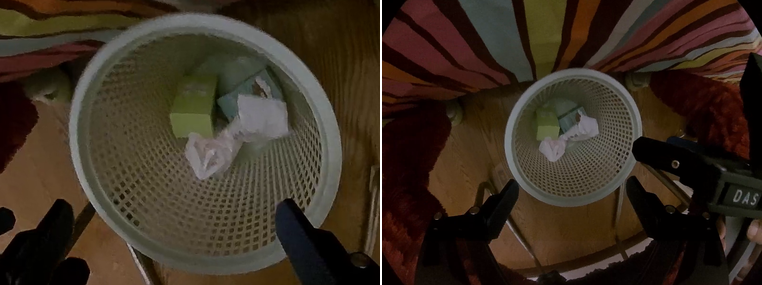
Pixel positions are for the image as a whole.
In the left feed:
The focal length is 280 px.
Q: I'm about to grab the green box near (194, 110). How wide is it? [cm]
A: Approximately 5.8 cm
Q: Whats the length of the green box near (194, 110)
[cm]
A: Approximately 9.1 cm
